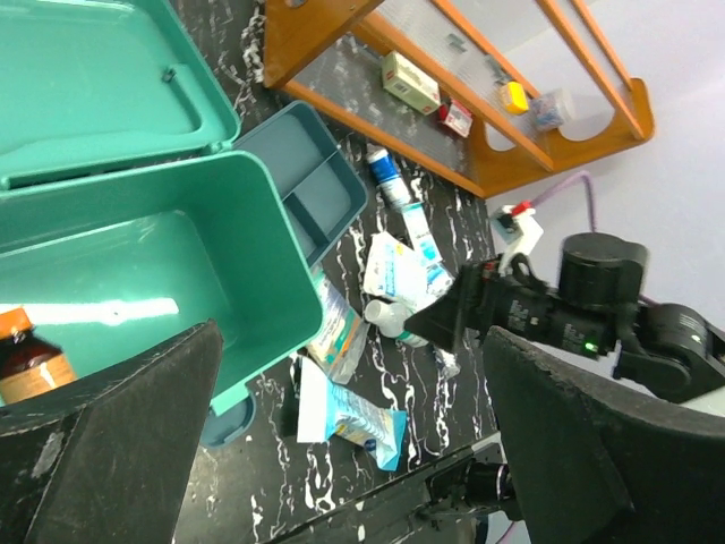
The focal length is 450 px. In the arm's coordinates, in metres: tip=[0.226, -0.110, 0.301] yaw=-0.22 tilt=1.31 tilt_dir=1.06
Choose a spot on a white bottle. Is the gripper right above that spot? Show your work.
White bottle: at (389, 316)
Going straight down, the gripper lands at: (84, 377)
Error right in the image ≈ 0.319 m
Error up in the image ≈ 0.093 m
Image right, in the arm's axes = (cos(yaw), sin(yaw)) = (cos(-0.22), sin(-0.22)) = (0.976, -0.218)
Image up, in the arm's axes = (-sin(yaw), cos(yaw)) = (0.218, 0.976)
Move = error right × image right + error up × image up = 0.319 × (0.976, -0.218) + 0.093 × (0.218, 0.976) = (0.332, 0.021) m
Target = tip + move = (0.226, -0.110) + (0.332, 0.021) = (0.558, -0.089) m
Distance to move = √(0.332² + 0.021²) = 0.333 m
Lined up (within 0.02 m)? 0.333 ≥ 0.02, so no
